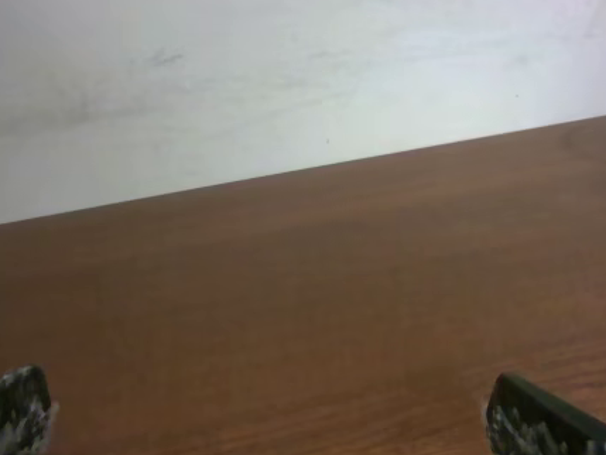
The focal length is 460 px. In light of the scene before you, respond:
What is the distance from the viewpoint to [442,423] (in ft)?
0.905

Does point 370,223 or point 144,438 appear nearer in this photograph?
point 144,438

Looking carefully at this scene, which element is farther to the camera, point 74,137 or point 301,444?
point 74,137

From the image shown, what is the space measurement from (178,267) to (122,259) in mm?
73

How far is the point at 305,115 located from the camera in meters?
0.595

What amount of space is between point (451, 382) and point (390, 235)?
0.612ft

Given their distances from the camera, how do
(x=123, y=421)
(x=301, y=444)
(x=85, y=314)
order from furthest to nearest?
(x=85, y=314)
(x=123, y=421)
(x=301, y=444)

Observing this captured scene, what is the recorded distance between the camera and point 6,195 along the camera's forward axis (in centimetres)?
57.3

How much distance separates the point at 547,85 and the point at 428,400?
52.2cm

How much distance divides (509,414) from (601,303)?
12.48 inches

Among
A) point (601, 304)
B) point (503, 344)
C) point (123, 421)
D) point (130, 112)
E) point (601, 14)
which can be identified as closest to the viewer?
point (123, 421)

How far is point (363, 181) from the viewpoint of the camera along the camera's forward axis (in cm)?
57.7

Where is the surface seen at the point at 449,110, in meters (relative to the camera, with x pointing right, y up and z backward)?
(0.197, 0.157, -0.629)

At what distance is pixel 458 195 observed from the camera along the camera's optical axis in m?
0.518

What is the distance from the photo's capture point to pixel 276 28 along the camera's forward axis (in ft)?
1.768

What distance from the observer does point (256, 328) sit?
365 mm

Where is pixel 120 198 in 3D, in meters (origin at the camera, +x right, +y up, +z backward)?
(-0.245, 0.039, -0.603)

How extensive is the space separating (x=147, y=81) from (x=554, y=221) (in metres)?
0.468

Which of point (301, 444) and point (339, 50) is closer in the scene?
point (301, 444)

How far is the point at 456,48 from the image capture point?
0.590m

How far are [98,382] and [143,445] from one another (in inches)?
2.96

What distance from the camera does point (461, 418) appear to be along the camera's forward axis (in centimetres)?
27.8

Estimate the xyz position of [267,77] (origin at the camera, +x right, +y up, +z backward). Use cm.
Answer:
(-4.4, 18.5, -56.3)
